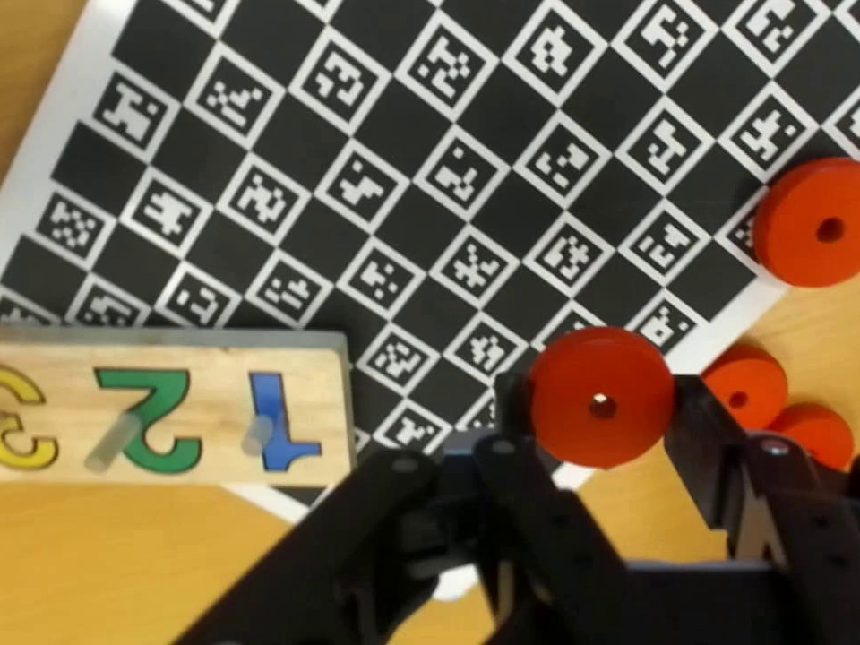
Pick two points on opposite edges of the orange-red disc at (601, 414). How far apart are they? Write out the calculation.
Real size ≈ 3.6 cm
Endpoints: (601, 327), (601, 468)
Size in pixels = 468 − 327 = 141 px
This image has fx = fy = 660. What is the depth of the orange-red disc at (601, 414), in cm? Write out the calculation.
Depth = focal length × real size ÷ size in pixels = 660 × 3.6 ÷ 141 = 16.9 cm
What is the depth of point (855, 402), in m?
0.252
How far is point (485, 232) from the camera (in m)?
0.191
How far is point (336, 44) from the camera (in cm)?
16.8
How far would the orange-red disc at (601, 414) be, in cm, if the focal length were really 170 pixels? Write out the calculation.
Depth = focal length × real size ÷ size in pixels = 170 × 3.6 ÷ 141 = 4.3 cm
